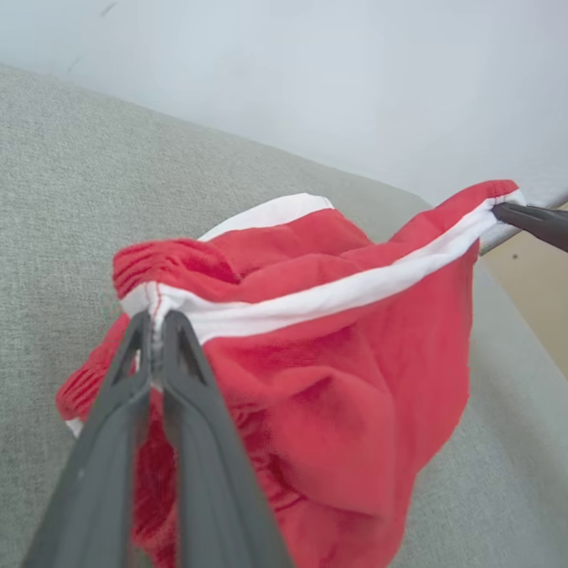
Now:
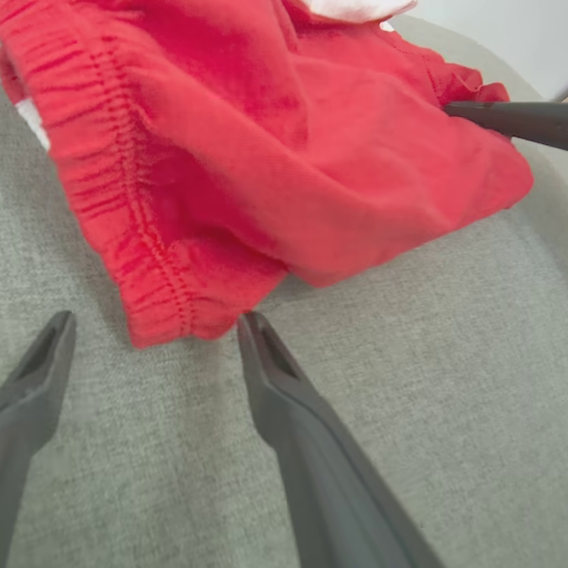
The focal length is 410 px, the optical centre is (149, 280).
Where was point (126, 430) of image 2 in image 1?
out of view
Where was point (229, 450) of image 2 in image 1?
out of view
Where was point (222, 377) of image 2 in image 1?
out of view
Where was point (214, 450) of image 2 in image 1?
out of view
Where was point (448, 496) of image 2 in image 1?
out of view
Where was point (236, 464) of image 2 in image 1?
out of view
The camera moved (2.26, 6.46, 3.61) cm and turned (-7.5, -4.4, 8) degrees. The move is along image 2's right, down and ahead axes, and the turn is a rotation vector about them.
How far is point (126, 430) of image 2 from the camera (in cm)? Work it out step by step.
Same point in image 1: out of view, so can't triangulate
Depth by eye ≈ 9.5 cm
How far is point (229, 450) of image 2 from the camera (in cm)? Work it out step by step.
Same point in image 1: out of view, so can't triangulate
Depth by eye ≈ 10.2 cm
